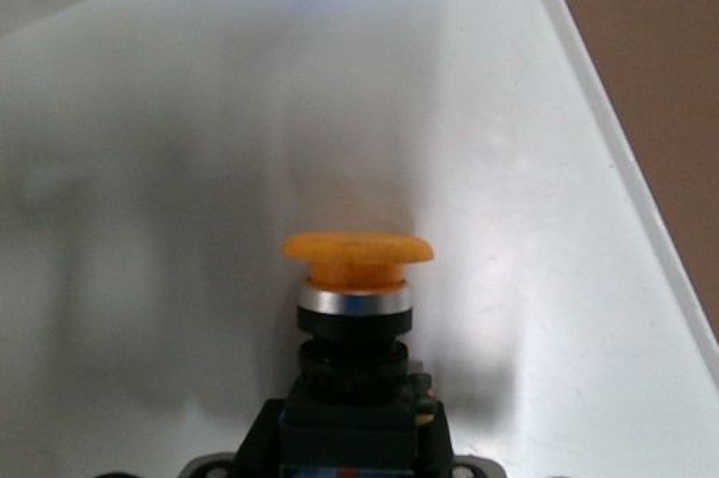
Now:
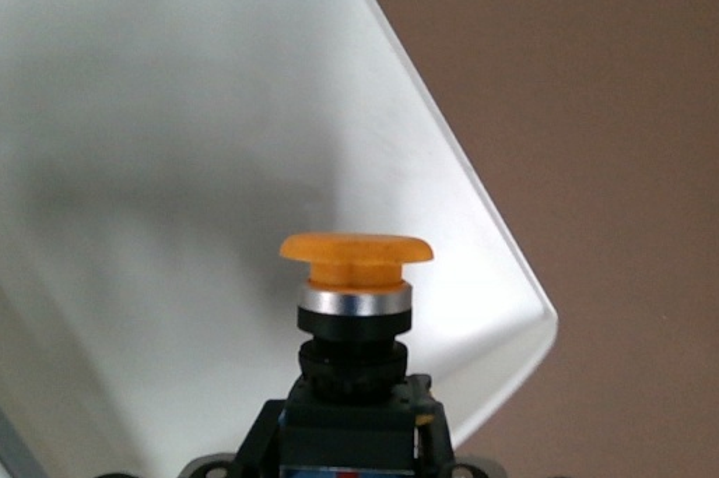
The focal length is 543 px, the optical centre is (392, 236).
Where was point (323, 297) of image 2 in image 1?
moved
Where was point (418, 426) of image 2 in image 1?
on the gripper
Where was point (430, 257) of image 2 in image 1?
moved
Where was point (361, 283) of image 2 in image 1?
moved
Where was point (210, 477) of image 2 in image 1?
on the gripper
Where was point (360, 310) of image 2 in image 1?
moved
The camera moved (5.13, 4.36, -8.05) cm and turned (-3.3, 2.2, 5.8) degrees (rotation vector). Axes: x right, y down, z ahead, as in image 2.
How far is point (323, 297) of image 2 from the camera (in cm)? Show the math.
Same point in image 1: it moved, so can't triangulate
Depth ≈ 14.0 cm
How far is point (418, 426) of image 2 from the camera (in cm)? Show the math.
Same point in image 1: it moves with the camera, so can't triangulate
Depth ≈ 13.9 cm
